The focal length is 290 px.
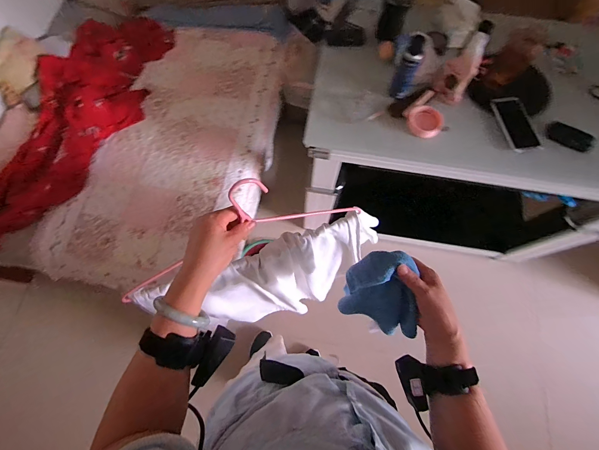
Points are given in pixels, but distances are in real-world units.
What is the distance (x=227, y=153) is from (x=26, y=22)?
3.234 ft

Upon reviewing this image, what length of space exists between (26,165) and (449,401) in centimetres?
140.2

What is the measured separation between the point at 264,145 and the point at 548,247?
120.4 centimetres

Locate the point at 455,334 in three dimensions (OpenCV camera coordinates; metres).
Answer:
(0.219, 0.153, 0.408)

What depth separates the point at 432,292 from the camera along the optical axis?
1.384 feet

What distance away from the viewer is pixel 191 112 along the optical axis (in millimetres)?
1136

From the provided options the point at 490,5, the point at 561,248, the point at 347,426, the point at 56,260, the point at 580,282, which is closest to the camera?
the point at 347,426

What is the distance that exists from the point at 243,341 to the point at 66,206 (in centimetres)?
83.0

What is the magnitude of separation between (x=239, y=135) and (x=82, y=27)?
2.785ft

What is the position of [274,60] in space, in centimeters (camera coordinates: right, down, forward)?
(-10.5, -69.5, 123.5)

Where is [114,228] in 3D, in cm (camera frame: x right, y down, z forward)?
(-64.3, 1.3, 101.3)

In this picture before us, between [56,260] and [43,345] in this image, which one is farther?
[43,345]

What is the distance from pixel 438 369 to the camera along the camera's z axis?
16.33 inches

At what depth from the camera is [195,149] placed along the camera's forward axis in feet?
3.57

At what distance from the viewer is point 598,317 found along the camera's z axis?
1.51 meters

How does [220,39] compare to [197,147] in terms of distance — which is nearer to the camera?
[197,147]

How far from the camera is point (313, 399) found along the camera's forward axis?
1.029 feet

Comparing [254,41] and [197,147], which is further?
[254,41]

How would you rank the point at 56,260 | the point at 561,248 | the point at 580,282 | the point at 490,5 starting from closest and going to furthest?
1. the point at 56,260
2. the point at 561,248
3. the point at 490,5
4. the point at 580,282

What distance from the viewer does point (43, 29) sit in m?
1.22

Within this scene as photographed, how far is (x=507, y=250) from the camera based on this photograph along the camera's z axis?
130.5 cm

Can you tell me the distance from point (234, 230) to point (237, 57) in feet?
3.75

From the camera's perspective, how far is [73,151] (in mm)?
1063
